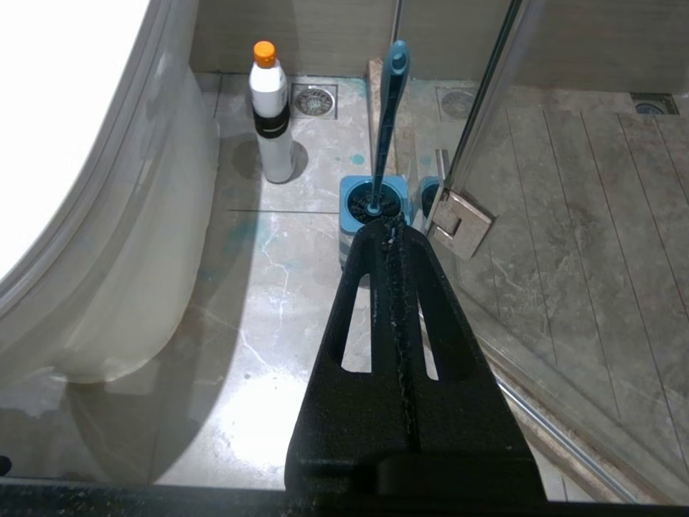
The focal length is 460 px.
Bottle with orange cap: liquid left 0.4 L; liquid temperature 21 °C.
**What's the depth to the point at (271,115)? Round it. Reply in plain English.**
0.70 metres, roughly.

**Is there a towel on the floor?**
No, there is no towel on the floor.

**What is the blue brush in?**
A blue holder.

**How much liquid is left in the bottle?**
The bottle has 0.4 L of liquid left.

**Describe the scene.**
This is a bathroom seen from above, with a white toilet on the left and a glass partition on the right. A bottle and a blue brush in its holder stand on the shiny tiled floor. A black gripper reaches in from the bottom of the view.

